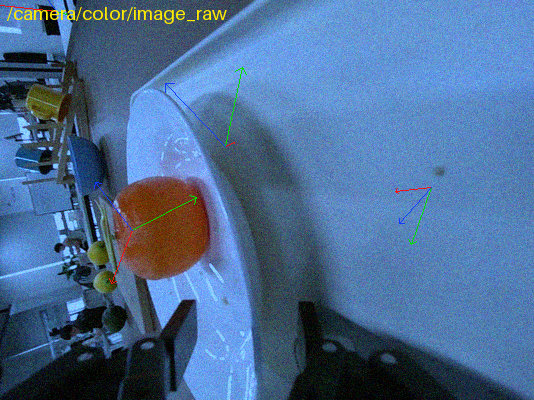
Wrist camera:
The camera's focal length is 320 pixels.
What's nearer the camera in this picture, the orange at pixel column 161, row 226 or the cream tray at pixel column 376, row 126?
cream tray
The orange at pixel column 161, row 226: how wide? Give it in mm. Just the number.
57
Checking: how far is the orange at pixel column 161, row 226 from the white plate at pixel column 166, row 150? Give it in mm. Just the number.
67
